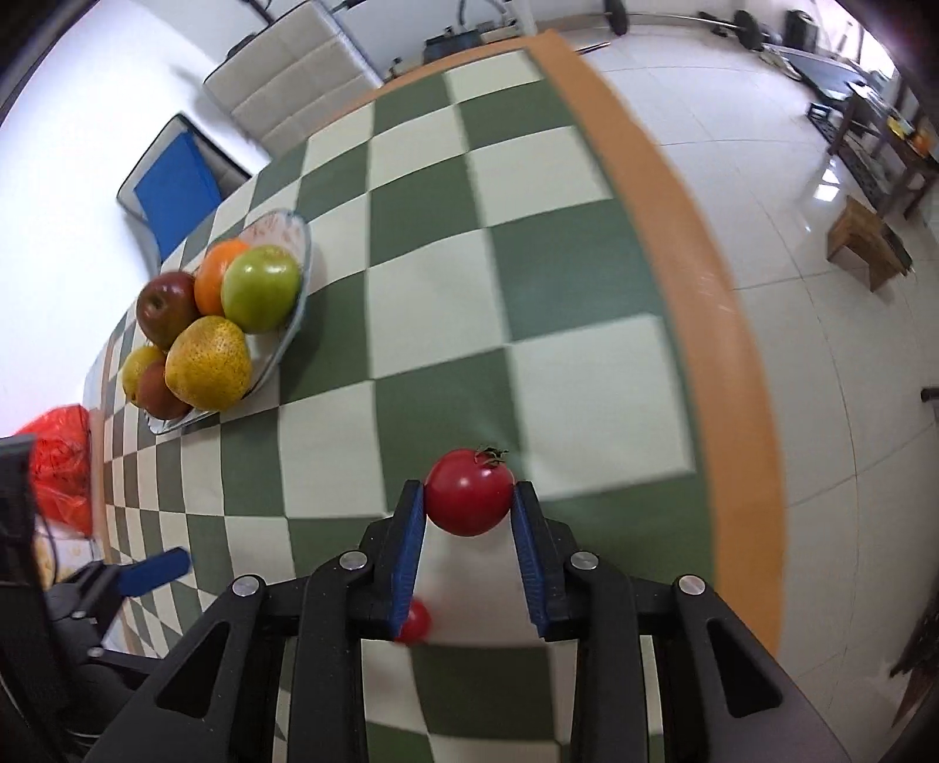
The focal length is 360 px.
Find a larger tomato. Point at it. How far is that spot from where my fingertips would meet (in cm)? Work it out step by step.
Where the fingertips would meet: pixel (469, 498), depth ≈ 12.9 cm
Larger tomato: pixel (468, 488), depth ≈ 11.3 cm
Ahead = object depth − fingertip depth = 11.3 − 12.9 = -1.6 cm
Right of the fingertips ≈ -0.1 cm
Down from the fingertips ≈ -0.8 cm
Straight-line distance = √(ahead² + right² + down²) = √((-1.6)² + (-0.1)² + (-0.8)²) = 1.8 cm
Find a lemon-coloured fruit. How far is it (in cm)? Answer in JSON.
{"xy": [206, 361], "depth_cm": 15.9}
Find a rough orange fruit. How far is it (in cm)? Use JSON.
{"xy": [216, 260], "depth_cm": 20.0}
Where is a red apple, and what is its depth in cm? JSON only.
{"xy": [168, 308], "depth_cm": 19.4}
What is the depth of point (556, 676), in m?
0.136
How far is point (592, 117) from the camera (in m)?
0.180
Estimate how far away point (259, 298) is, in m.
0.181
